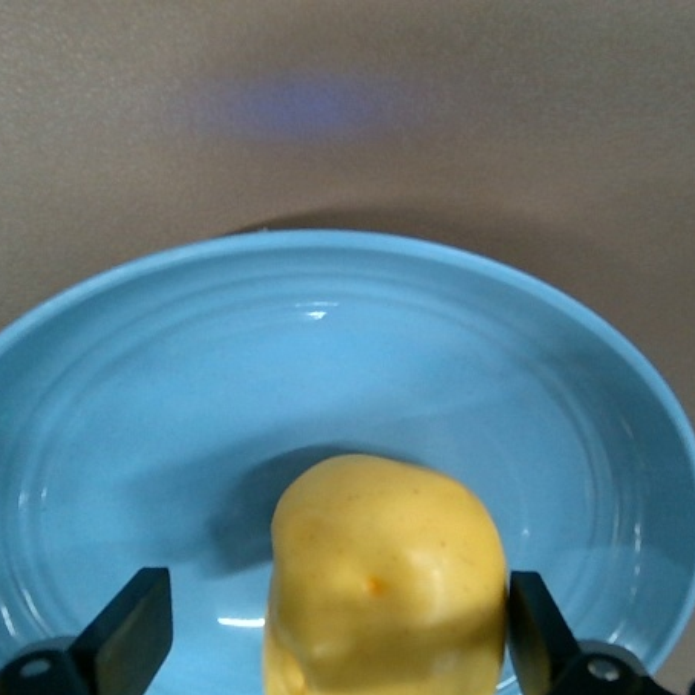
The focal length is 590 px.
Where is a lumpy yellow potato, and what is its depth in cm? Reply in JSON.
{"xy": [386, 620], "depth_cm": 12.3}
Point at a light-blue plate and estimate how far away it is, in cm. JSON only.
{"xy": [130, 429], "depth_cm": 14.3}
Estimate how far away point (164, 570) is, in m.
0.147
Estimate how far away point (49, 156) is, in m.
0.120
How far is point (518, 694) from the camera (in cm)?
18.6
